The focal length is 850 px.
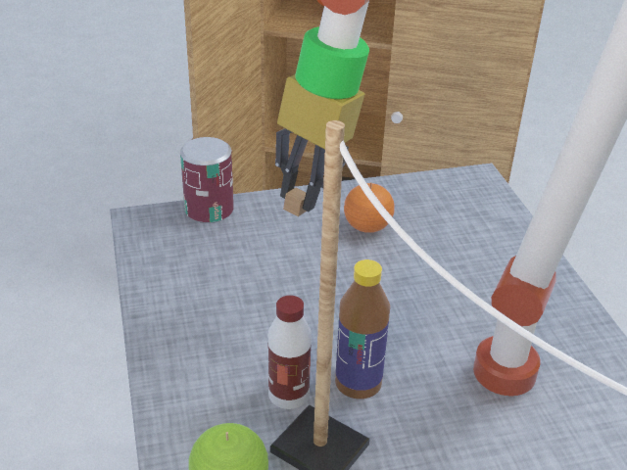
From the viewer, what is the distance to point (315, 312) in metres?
1.120

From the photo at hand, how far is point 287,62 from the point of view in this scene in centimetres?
229.2

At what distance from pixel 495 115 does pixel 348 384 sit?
1.152 meters

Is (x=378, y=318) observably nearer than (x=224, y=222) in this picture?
Yes

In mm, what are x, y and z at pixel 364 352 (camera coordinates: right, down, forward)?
(58, 132, 956)

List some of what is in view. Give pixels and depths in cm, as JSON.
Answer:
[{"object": "can", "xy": [207, 179], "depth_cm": 121.9}, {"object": "bottle", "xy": [362, 333], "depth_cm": 93.8}]

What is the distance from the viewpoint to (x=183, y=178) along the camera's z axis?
124.1cm

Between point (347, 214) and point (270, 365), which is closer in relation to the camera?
point (270, 365)

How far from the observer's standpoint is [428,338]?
3.568 feet

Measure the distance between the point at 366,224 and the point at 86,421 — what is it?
0.969 metres

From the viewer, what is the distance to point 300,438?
93.5 cm

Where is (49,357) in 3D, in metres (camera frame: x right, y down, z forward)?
(-0.630, 0.293, 2.029)

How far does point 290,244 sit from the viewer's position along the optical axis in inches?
48.67

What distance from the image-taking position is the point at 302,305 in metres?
0.921

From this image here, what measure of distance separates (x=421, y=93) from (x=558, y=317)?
97.1 cm

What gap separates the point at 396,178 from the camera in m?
1.382

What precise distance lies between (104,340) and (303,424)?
123.6cm

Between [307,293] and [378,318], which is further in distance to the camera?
[307,293]
